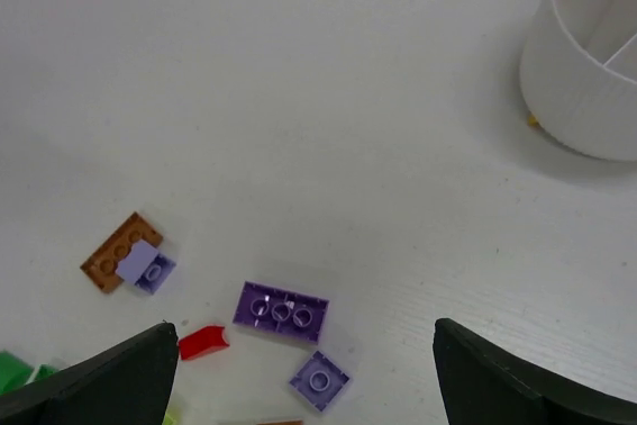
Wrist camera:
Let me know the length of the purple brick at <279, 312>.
about 6.4 cm

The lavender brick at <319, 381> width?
about 3.0 cm

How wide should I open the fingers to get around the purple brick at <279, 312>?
about 3.2 cm

